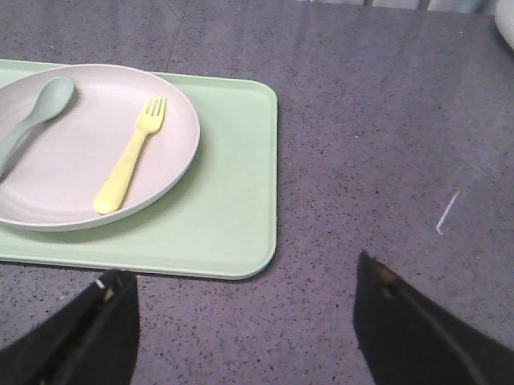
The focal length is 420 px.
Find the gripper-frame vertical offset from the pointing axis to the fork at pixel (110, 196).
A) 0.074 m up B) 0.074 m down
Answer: B
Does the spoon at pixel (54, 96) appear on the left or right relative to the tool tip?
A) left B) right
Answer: A
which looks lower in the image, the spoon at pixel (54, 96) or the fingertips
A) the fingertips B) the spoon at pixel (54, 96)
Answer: A
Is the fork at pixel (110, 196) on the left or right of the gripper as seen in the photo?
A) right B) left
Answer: B
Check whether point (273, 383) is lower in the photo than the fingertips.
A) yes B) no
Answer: A
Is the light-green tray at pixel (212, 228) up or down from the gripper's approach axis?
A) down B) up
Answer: A
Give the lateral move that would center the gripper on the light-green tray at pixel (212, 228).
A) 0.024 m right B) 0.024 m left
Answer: B
